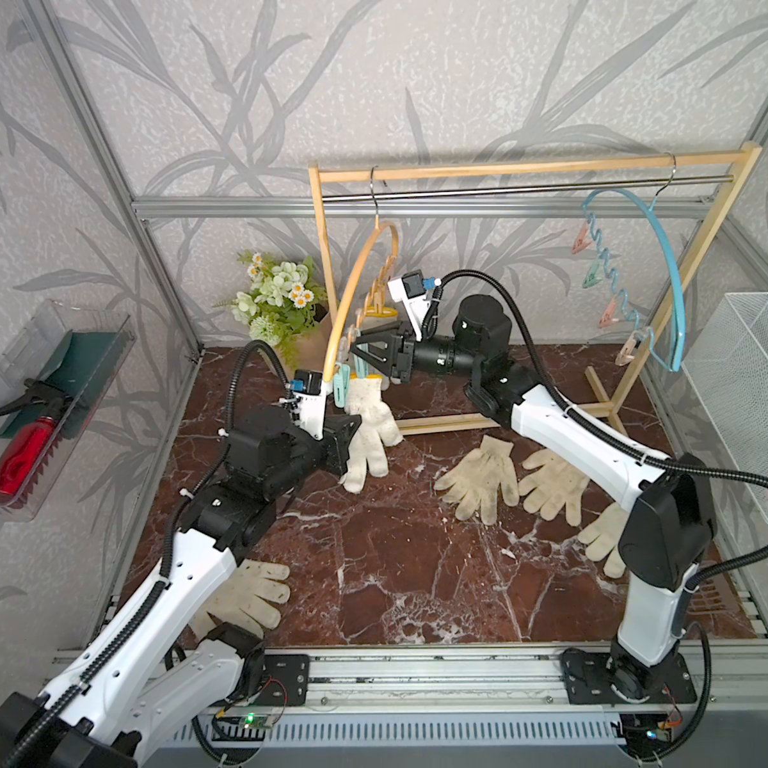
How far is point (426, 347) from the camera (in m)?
0.658
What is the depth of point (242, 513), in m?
0.520
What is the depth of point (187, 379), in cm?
121.9
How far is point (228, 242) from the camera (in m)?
1.045
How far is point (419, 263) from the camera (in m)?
1.095
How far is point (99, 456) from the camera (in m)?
0.894
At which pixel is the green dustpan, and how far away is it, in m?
(80, 361), 0.766 m
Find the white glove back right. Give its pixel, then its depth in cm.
(473, 483), 97.1 cm
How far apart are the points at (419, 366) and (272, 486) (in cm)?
25.5
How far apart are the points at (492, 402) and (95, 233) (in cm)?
80.1
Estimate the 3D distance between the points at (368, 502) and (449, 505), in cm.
16.4
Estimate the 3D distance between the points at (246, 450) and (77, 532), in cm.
54.3
